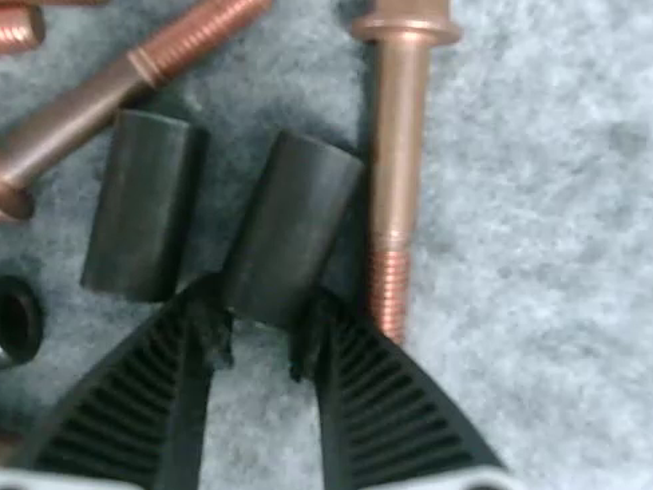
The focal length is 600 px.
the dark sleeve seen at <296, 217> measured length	0.033 meters
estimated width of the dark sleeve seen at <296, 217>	0.016 meters
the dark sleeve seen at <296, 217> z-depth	0.105 meters
